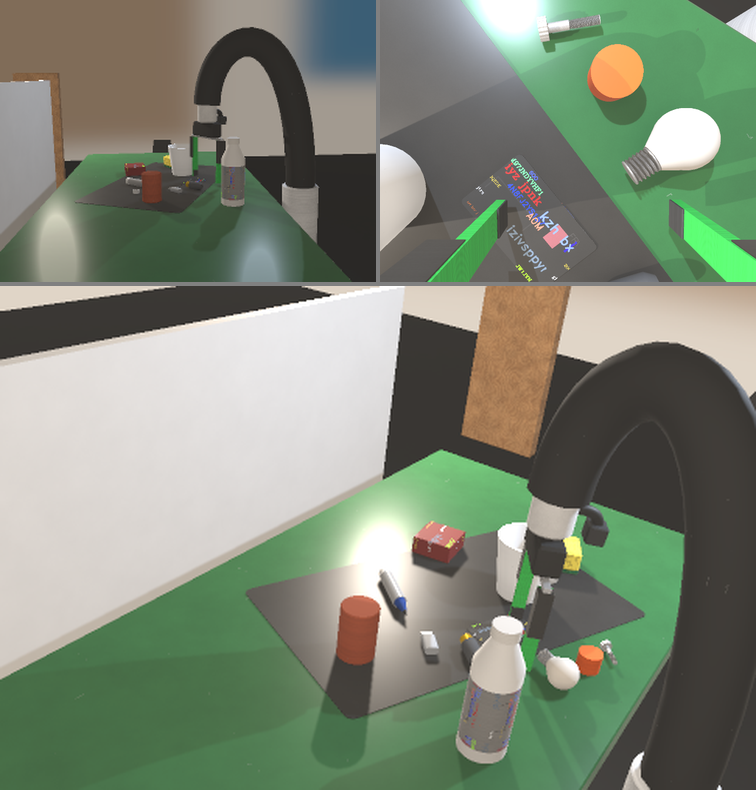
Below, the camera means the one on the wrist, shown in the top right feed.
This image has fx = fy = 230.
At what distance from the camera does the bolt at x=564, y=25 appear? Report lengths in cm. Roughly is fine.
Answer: 14
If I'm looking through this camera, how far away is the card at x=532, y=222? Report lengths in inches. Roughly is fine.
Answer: 6
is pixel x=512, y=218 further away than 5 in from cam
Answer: Yes.
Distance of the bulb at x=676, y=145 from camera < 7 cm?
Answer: No.
